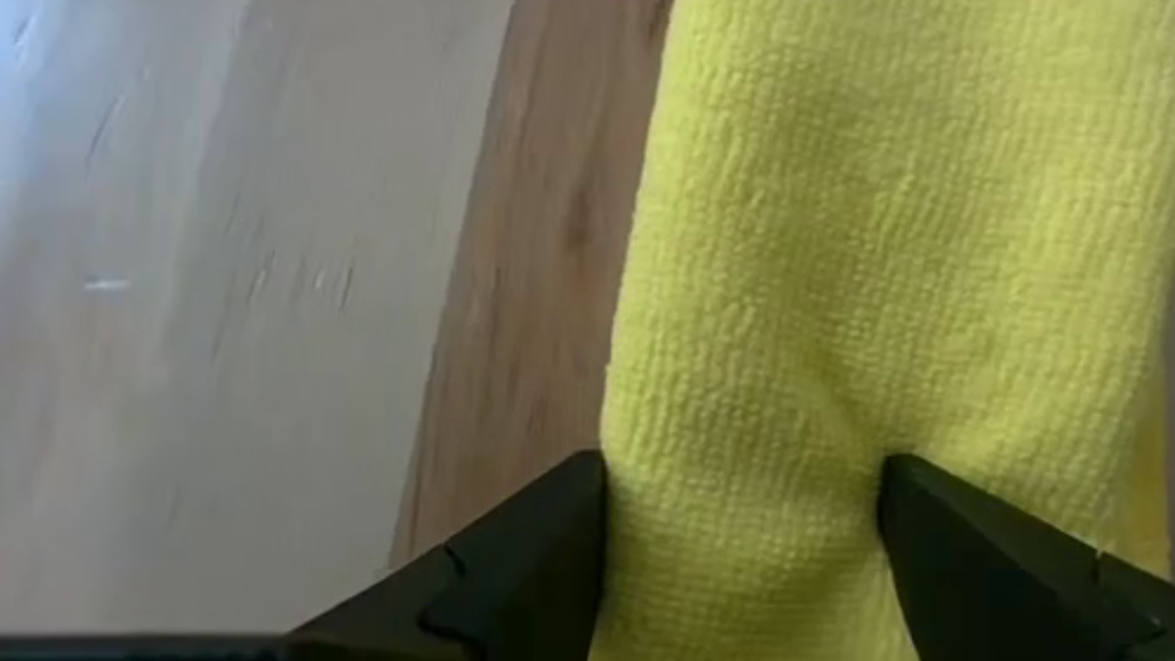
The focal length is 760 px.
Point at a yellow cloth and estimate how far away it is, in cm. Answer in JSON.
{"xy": [934, 83], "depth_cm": 10.3}
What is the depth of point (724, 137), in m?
0.10
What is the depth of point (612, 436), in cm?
10.0
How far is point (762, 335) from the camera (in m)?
0.10
